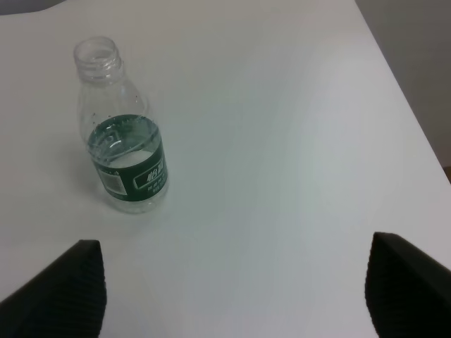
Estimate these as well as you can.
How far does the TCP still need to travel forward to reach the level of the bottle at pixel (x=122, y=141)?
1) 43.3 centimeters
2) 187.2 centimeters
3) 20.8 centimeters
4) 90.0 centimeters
3)
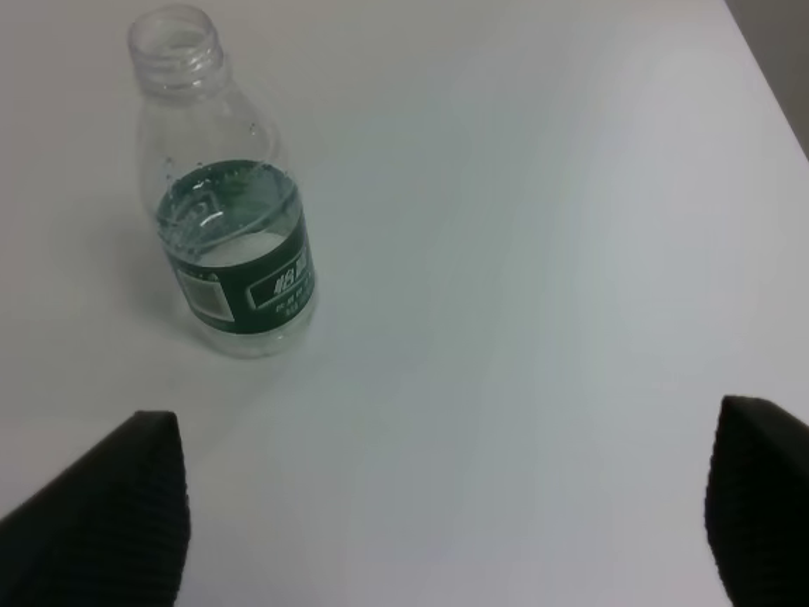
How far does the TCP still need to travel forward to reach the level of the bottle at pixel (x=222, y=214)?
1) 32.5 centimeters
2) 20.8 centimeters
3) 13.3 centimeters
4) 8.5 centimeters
2)
